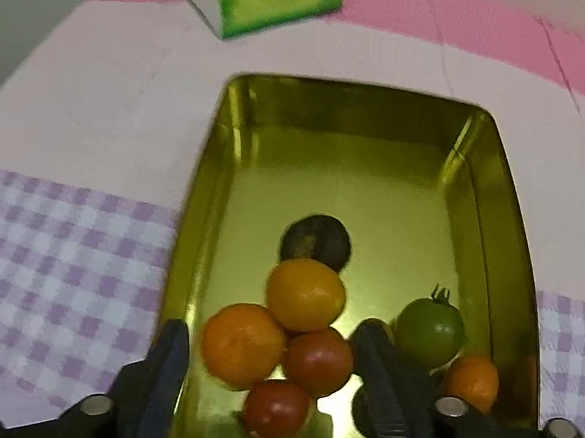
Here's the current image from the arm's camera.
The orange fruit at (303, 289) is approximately 0.04 metres in width.
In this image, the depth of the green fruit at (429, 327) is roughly 0.18 metres.
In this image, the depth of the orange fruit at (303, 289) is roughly 0.17 metres.
